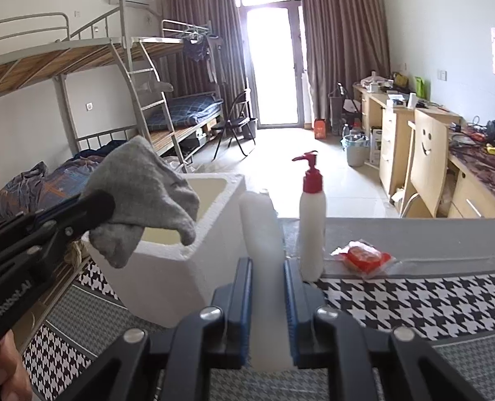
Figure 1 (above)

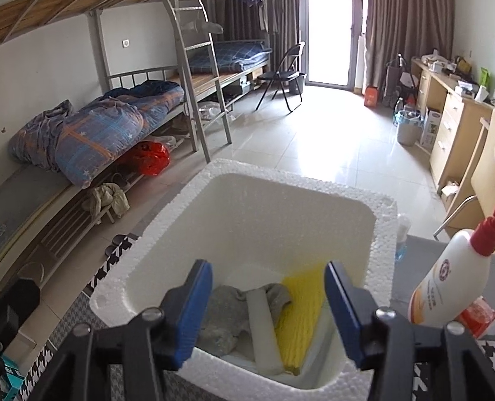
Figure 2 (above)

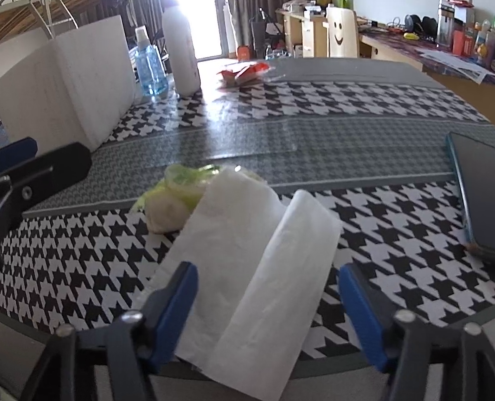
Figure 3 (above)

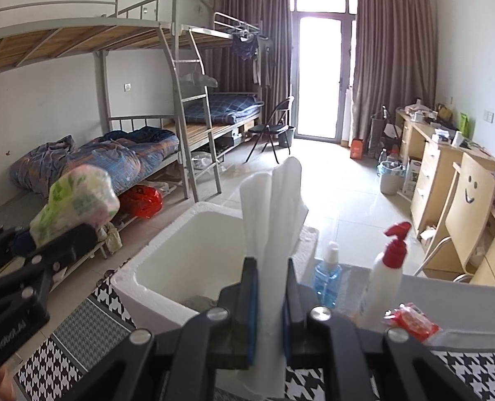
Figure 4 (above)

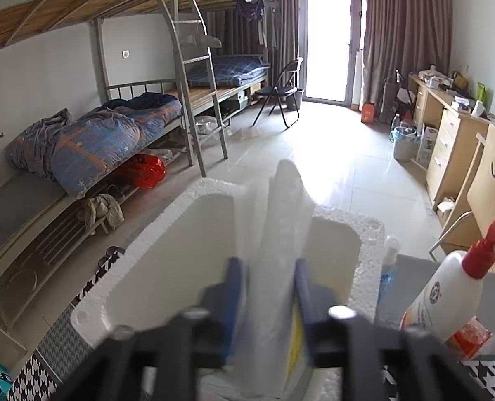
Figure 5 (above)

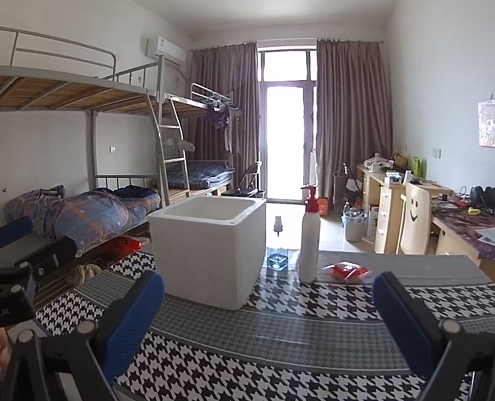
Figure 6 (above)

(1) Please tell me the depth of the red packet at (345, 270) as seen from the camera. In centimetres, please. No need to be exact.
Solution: 47
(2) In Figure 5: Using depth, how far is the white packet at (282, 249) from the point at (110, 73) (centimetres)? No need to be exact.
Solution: 258
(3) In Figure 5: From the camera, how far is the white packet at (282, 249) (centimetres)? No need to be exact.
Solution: 11
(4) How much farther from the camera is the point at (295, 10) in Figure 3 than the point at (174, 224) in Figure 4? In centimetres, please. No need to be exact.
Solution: 165
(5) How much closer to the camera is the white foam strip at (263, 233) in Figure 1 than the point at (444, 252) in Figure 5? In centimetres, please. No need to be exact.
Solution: 99
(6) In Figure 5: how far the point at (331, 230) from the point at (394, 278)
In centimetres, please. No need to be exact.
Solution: 20
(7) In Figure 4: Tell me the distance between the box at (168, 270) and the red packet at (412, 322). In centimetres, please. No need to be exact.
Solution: 35
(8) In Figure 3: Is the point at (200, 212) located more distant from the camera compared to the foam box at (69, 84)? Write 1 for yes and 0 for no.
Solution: 0
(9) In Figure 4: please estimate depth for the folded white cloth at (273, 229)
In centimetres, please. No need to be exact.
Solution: 11
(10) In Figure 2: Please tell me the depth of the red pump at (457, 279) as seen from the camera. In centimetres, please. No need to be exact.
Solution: 15
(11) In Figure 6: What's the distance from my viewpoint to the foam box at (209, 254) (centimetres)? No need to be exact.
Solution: 38
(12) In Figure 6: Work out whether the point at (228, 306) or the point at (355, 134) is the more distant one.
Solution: point at (355, 134)
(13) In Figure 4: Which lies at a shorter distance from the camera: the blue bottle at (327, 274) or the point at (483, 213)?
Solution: blue bottle at (327, 274)
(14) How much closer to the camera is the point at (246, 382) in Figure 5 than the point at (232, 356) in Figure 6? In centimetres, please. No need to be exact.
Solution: 21
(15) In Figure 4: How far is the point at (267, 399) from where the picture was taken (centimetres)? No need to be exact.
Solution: 23
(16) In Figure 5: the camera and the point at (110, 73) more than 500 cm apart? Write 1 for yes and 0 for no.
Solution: 0
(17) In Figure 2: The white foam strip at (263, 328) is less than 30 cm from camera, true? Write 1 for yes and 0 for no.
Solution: 1
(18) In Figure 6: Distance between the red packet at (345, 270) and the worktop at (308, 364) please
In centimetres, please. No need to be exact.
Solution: 24
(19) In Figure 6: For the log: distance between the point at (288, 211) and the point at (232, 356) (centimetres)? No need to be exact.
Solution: 335
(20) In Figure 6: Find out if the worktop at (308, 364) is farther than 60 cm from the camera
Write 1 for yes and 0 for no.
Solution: 0
